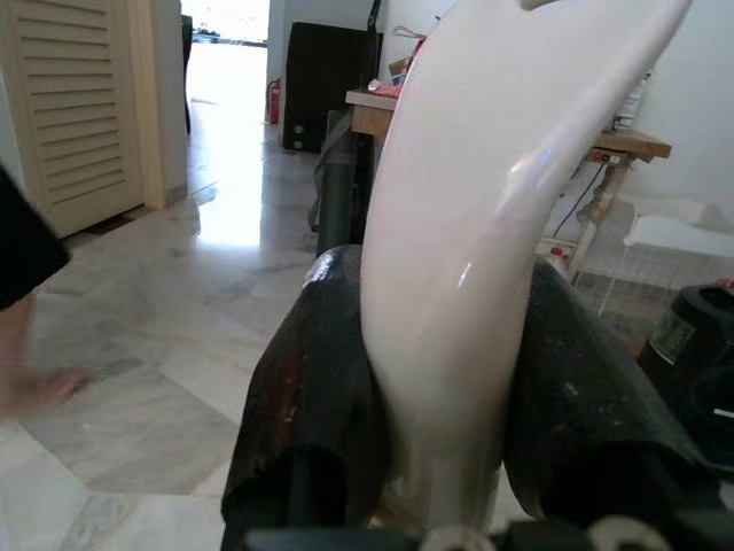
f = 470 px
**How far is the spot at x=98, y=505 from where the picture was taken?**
approx. 87.5 centimetres

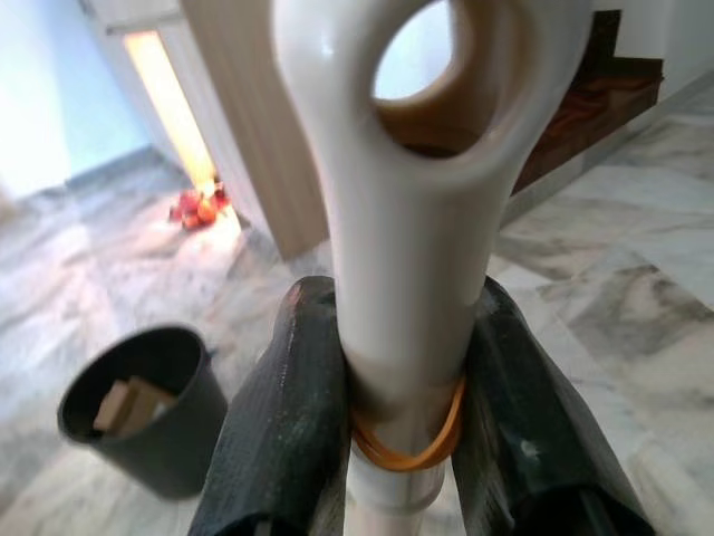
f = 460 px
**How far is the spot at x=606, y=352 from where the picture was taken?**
approx. 98.5 centimetres

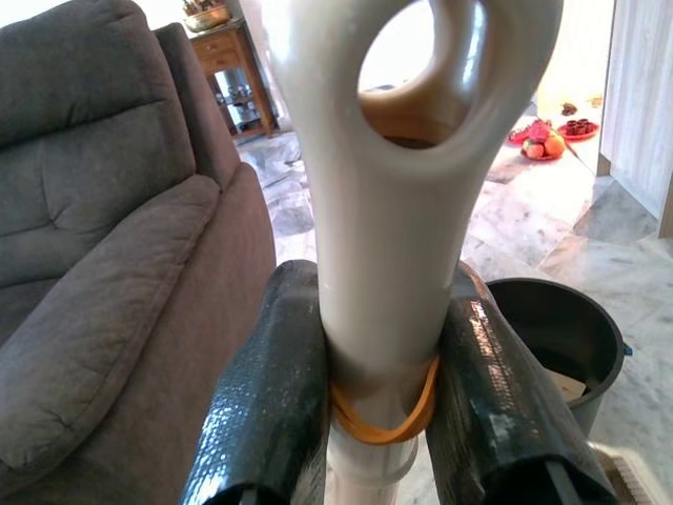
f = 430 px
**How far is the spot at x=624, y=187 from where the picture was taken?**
approx. 140.5 centimetres

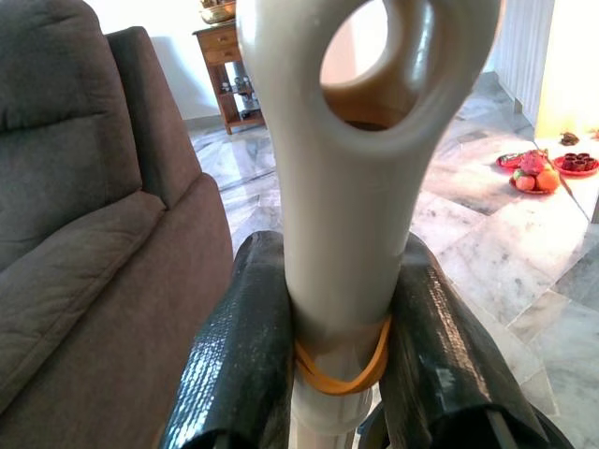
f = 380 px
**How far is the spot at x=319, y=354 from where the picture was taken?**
approx. 7.2 centimetres

